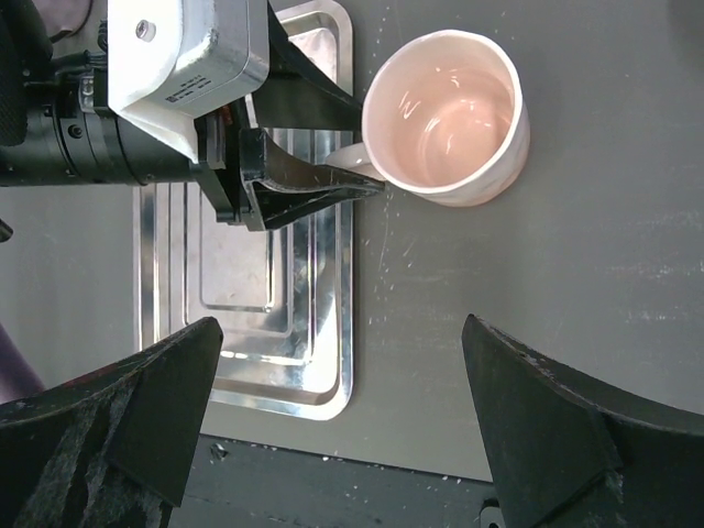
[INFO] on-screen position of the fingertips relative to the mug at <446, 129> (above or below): below
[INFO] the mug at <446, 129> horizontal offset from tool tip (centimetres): 7.0 to the right
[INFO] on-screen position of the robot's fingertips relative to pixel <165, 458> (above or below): above
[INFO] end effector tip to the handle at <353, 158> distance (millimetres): 144
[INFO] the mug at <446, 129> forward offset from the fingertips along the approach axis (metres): 0.184
